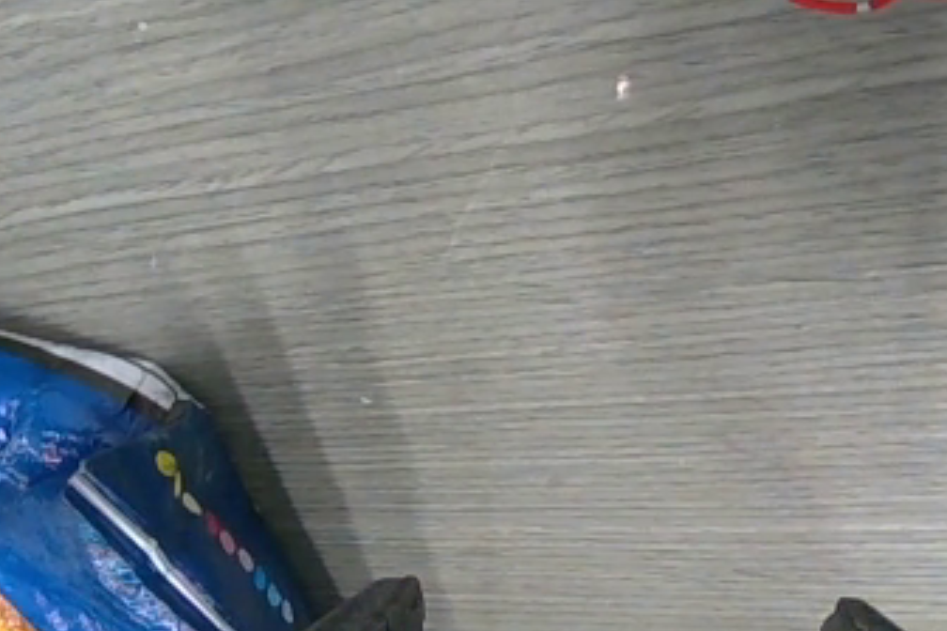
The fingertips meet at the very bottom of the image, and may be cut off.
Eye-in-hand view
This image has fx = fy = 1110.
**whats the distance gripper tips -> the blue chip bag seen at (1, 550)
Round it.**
16cm

